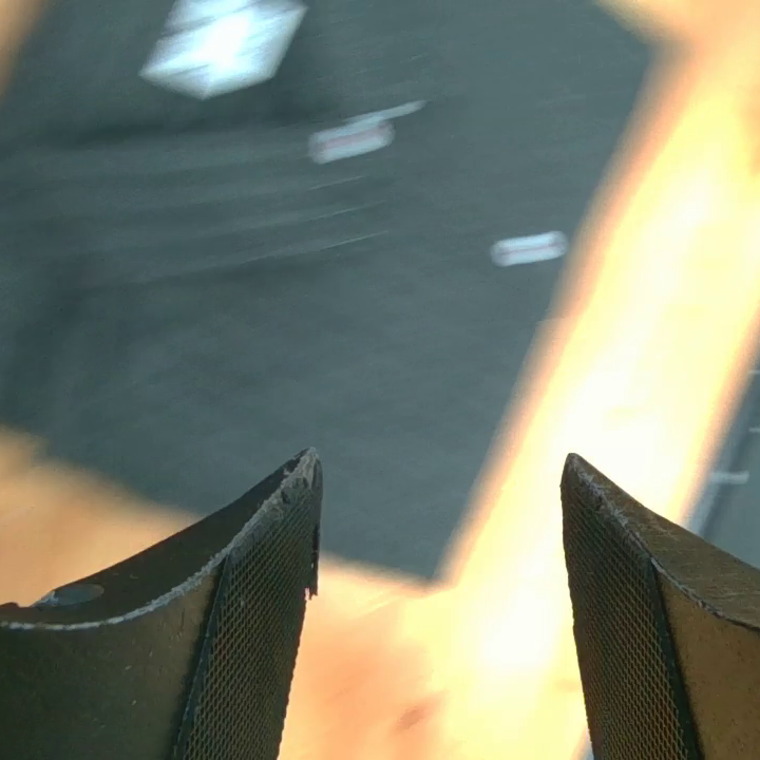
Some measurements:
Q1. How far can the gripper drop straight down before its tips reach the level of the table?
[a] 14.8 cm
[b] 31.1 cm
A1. [a] 14.8 cm

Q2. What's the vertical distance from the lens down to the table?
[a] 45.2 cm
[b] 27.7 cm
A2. [b] 27.7 cm

